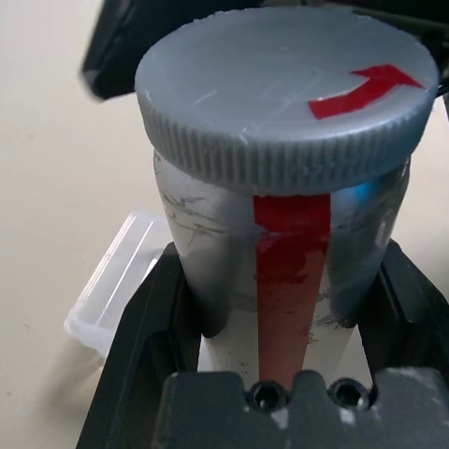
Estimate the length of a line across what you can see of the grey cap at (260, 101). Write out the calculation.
True size ~ 4.6 cm
Edge pixels: (138, 101), (432, 101)
Size in pixels = 432 - 138 = 294 px
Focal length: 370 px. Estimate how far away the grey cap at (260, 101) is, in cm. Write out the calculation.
Distance from the camera = focal length * true size / size in pixels = 370 * 4.6 / 294 = 5.8 cm
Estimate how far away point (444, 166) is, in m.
0.387
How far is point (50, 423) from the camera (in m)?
0.193
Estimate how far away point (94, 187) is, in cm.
31.7
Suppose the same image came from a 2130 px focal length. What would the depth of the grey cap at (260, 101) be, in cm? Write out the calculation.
Distance from the camera = focal length * true size / size in pixels = 2130 * 4.6 / 294 = 33.3 cm
